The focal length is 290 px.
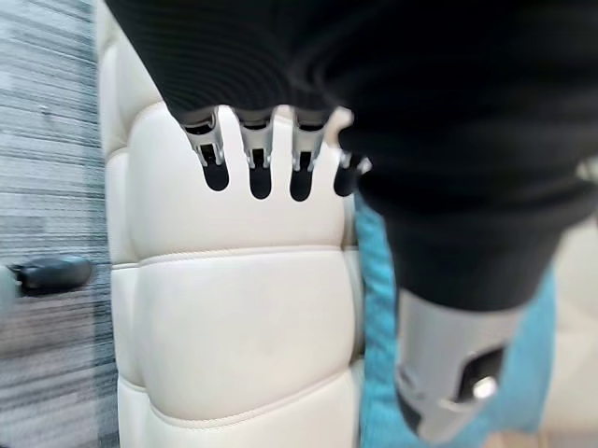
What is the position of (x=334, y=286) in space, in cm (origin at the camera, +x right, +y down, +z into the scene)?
(4.2, 6.2, 40.6)

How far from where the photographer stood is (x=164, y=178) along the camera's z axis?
0.36 m

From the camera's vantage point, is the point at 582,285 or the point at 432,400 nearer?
the point at 432,400

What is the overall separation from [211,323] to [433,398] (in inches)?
11.73

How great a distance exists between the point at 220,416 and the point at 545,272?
364 millimetres

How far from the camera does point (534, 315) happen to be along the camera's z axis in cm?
49.0

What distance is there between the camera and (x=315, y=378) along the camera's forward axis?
372 mm

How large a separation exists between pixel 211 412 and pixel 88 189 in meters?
0.50

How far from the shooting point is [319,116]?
4.40 inches

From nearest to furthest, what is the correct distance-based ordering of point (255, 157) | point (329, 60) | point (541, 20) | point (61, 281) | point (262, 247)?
point (541, 20) → point (329, 60) → point (255, 157) → point (262, 247) → point (61, 281)

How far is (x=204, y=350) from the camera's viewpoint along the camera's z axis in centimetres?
33.7

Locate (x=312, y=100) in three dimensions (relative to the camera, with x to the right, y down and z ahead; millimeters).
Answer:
(2, -43, 90)

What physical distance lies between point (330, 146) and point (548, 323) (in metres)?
0.48

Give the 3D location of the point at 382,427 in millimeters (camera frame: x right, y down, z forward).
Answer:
(111, 267, 421)

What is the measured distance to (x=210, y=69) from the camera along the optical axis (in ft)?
0.25

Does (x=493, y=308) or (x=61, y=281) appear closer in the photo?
(x=493, y=308)

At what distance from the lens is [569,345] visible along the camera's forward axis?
1.877 feet

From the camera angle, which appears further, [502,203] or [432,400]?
[432,400]

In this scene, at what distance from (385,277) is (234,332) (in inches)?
9.08

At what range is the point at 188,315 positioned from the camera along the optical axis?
341 millimetres

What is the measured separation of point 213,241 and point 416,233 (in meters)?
0.30

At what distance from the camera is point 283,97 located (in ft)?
0.28

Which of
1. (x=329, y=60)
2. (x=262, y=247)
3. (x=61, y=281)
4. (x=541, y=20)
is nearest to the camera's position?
(x=541, y=20)
